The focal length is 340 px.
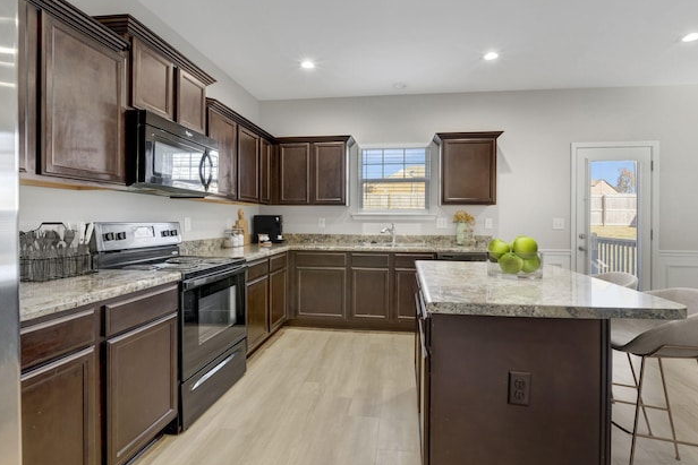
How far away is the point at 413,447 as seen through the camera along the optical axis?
187 cm

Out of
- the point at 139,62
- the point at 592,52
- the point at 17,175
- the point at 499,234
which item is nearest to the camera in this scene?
the point at 17,175

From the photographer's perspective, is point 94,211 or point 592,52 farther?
point 592,52

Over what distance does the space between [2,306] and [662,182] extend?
544 cm

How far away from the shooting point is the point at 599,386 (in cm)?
122

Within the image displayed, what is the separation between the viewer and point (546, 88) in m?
3.99

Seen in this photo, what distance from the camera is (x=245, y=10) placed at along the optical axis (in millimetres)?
2575

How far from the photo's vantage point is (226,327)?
2450 millimetres

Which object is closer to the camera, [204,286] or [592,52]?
[204,286]

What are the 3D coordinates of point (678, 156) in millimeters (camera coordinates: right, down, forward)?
(3740, -865, 3834)

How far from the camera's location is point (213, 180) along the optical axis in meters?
2.70

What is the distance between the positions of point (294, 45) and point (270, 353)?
282 cm

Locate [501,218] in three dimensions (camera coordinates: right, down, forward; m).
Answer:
(1.84, -0.17, 4.10)

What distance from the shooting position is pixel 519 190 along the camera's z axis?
408cm

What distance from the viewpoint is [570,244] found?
157 inches

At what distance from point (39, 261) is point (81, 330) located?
51 centimetres

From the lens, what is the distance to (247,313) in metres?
2.84

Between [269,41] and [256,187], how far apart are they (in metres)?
1.44

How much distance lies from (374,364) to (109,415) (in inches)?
75.7

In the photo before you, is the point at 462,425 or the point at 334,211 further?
the point at 334,211

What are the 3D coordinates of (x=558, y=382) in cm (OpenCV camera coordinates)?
(76, 54, 124)

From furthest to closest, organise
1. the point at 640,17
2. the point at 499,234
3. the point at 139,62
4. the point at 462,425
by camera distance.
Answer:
1. the point at 499,234
2. the point at 640,17
3. the point at 139,62
4. the point at 462,425

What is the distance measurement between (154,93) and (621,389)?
12.4ft
